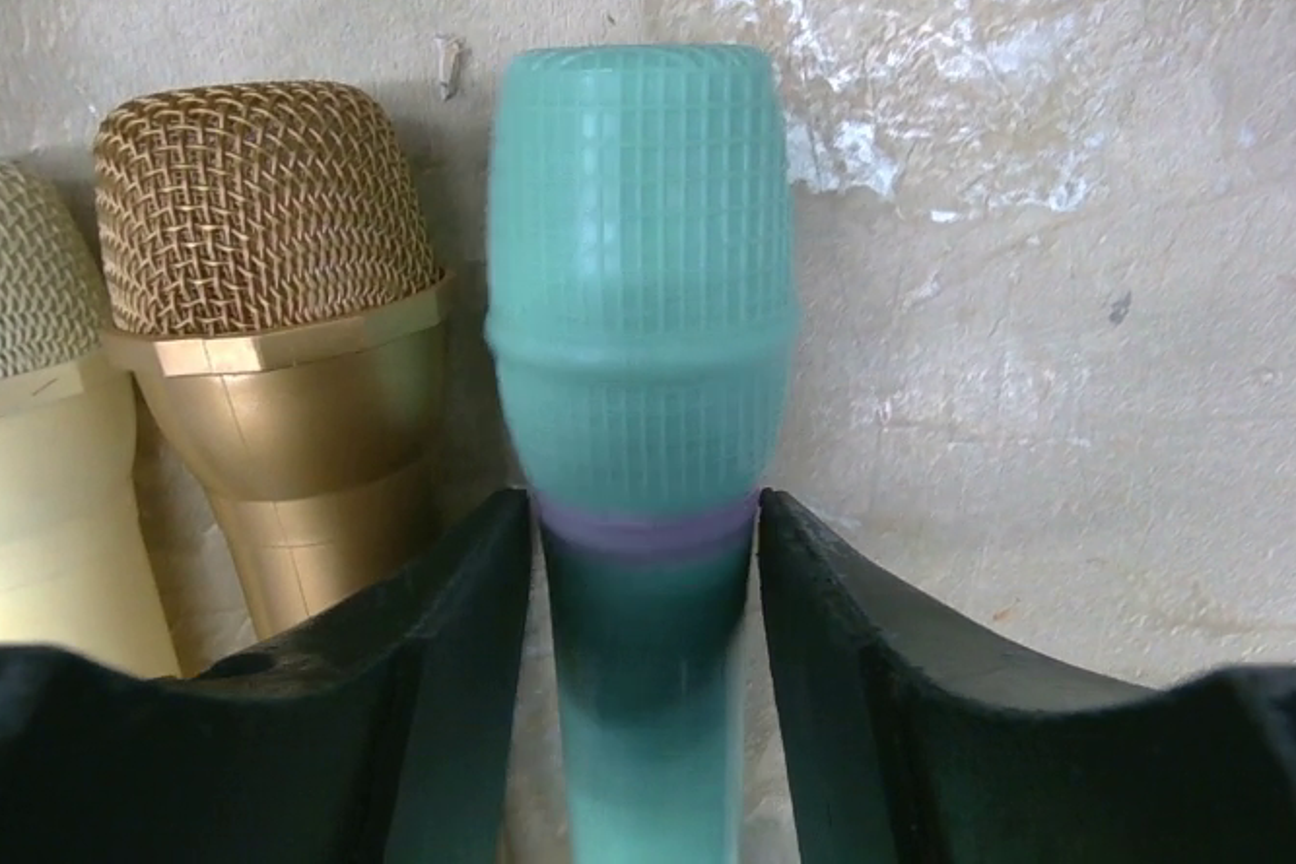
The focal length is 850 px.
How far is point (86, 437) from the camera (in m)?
0.131
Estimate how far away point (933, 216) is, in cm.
14.6
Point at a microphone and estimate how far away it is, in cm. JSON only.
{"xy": [276, 280], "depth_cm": 11.0}
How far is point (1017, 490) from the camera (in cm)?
16.1
